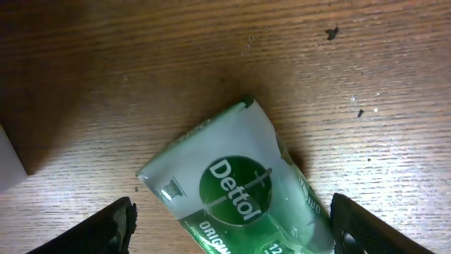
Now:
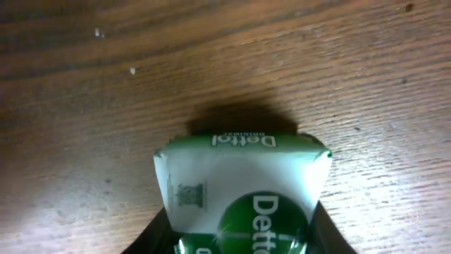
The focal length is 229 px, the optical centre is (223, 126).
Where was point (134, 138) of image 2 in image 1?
[257, 35]
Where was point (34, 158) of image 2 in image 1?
[151, 50]
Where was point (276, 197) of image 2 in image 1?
moved
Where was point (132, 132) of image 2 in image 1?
[257, 28]
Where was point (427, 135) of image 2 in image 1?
out of view
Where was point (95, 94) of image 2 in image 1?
out of view
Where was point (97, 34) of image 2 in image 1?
out of view
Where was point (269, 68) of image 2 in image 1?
out of view
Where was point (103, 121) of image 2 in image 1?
[230, 14]
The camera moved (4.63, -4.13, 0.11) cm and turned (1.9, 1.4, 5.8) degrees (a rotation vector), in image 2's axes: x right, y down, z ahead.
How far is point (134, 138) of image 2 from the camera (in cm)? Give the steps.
Match in image 1: (257, 35)
Lens distortion: small
With the camera's turn undone = (257, 35) rotated by (-1.9, -1.4, -5.8) degrees = (242, 41)
Parallax in x = 242 - 134 = 108 px
Pixels from centre = 242 - 223 = 19 px
Depth = (focal length * move right - pixels from centre * move ahead) / parallax = (229 * 4.63 - 19 * 0.11) / 108 = (1060.27 - 2.09) / 108 = 1058.18 / 108 = 9.8 cm
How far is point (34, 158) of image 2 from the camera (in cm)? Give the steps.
Match in image 1: (151, 50)
Lens distortion: small
With the camera's turn undone = (151, 50) rotated by (-1.9, -1.4, -5.8) degrees = (139, 66)
Parallax in x = 139 - 34 = 105 px
Pixels from centre = 139 - 223 = -84 px
Depth = (focal length * move right - pixels from centre * move ahead) / parallax = (229 * 4.63 - (-84) * 0.11) / 105 = (1060.27 - (-9.24)) / 105 = 1069.51 / 105 = 10.2 cm
